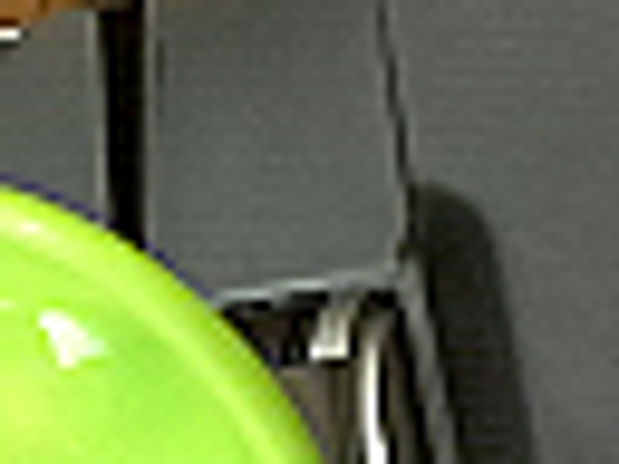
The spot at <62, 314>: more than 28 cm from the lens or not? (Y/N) N
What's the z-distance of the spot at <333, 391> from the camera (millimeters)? 356 mm
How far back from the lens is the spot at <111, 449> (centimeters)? 15.1 cm
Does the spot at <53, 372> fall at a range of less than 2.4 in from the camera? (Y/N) N
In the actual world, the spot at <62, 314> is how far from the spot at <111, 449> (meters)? 0.026 m
